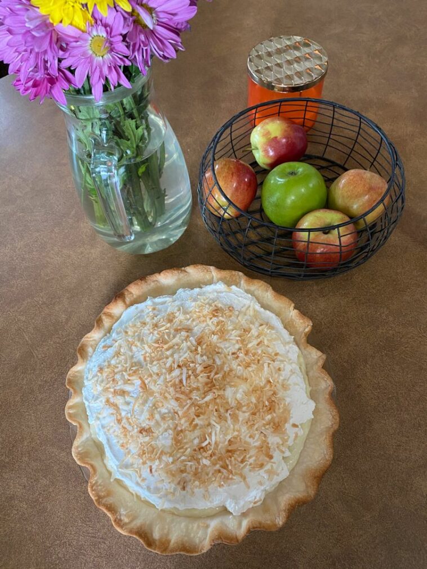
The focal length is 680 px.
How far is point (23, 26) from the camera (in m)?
0.500
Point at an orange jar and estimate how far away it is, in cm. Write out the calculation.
Location: (286, 76)
Opposite edges: (286, 117), (287, 36)
Span in pixels = √((287 - 286)² + (117 - 36)²) = 81 px
Actual span ≈ 9.6 cm
Depth = focal length × actual span / span in pixels = 680 × 9.6 / 81 = 80.6 cm
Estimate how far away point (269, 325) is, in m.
0.677
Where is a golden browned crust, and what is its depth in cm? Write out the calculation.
Location: (220, 522)
Opposite edges: (183, 552), (227, 272)
Span in pixels = √((227 - 183)² + (552 - 272)²) = 283 px
Actual span ≈ 26.2 cm
Depth = focal length × actual span / span in pixels = 680 × 26.2 / 283 = 63.0 cm
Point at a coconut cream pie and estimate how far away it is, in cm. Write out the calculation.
Location: (200, 409)
Opposite edges: (198, 552), (200, 265)
Span in pixels = √((200 - 198)² + (552 - 265)²) = 287 px
Actual span ≈ 26.6 cm
Depth = focal length × actual span / span in pixels = 680 × 26.6 / 287 = 63.0 cm
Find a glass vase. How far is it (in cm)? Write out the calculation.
Location: (127, 167)
Opposite edges: (103, 94), (155, 249)
Span in pixels = √((155 - 103)² + (249 - 94)²) = 163 px
Actual span ≈ 16.1 cm
Depth = focal length × actual span / span in pixels = 680 × 16.1 / 163 = 67.2 cm
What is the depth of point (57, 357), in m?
0.729
